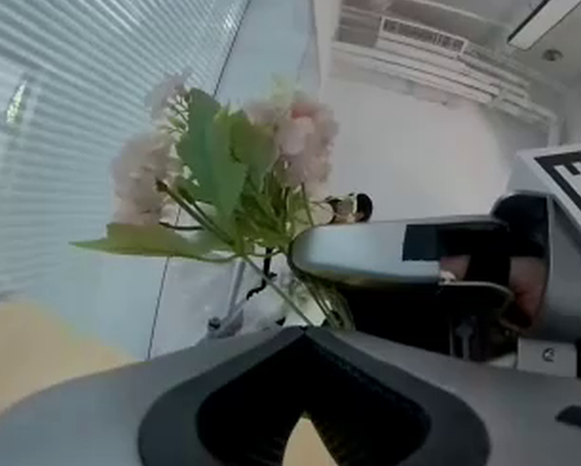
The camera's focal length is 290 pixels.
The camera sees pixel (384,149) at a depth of 3056mm.
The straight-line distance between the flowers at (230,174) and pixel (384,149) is 3255mm.
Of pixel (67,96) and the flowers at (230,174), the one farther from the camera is pixel (67,96).
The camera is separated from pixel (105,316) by 738mm.
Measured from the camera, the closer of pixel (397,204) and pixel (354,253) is pixel (354,253).
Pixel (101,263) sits 675mm from the camera.
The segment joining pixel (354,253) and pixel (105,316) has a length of 852mm.
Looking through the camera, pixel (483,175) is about 2934mm away.
